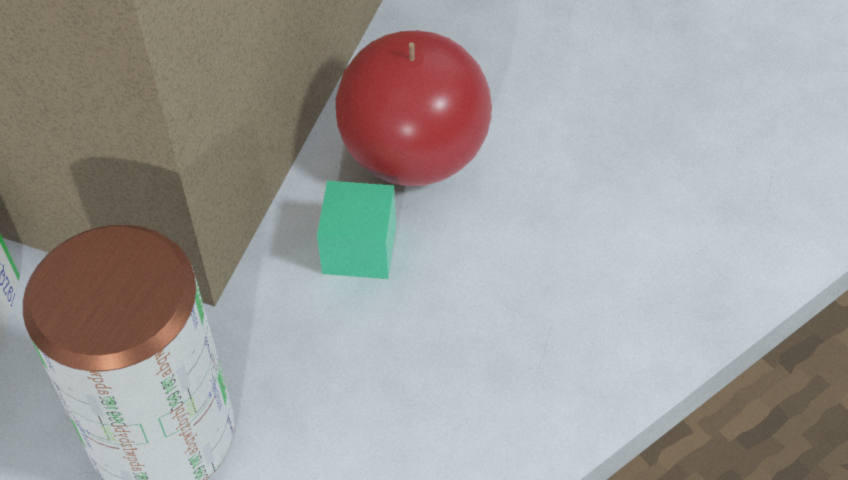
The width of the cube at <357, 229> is 36 mm.
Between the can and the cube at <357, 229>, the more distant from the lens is the cube.
